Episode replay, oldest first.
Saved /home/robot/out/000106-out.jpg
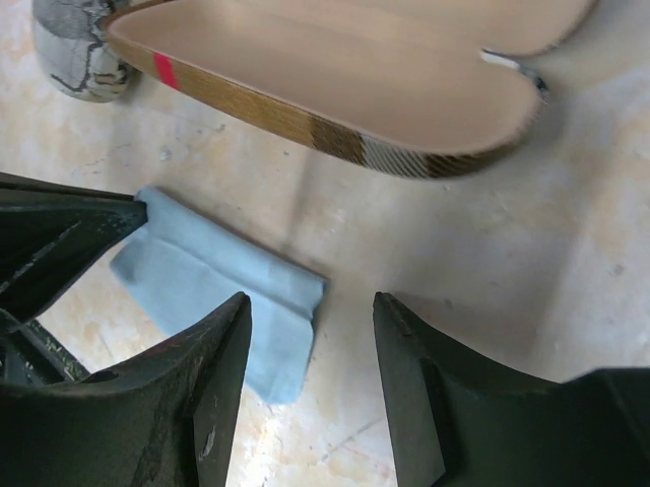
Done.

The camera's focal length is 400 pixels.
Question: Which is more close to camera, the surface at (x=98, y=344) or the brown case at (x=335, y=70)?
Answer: brown case at (x=335, y=70)

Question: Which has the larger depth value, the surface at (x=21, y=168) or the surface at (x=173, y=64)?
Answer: surface at (x=21, y=168)

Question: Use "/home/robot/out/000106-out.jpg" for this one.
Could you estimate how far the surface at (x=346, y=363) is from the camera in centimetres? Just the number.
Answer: 16.3

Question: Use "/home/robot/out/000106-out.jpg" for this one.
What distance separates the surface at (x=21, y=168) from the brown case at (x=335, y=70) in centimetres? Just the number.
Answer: 28.0

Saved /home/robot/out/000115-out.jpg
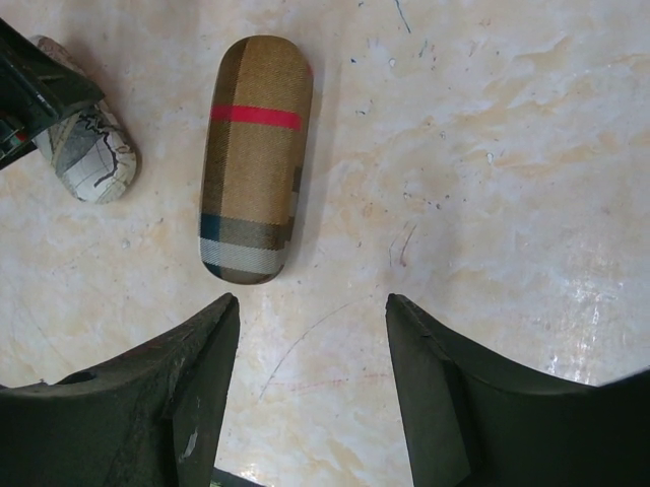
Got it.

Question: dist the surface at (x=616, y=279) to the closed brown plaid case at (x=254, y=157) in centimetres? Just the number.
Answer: 21.2

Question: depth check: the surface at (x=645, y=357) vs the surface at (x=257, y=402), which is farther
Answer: surface at (x=257, y=402)

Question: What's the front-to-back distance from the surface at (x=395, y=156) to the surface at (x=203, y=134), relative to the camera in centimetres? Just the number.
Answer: 5.3

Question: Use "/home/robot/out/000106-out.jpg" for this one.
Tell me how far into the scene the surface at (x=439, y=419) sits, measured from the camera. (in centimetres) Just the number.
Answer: 7.3

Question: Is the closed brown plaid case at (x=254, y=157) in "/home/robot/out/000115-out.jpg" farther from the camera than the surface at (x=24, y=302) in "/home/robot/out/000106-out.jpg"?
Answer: Yep.

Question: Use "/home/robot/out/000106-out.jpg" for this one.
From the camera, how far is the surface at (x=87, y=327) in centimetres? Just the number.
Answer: 27.0

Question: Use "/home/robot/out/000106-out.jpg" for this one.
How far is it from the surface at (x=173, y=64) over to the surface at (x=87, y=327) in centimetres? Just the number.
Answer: 21.6

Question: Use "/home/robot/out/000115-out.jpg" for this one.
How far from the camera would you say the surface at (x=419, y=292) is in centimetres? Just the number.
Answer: 24.5

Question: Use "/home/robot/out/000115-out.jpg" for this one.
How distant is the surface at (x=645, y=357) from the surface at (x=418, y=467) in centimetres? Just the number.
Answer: 17.2

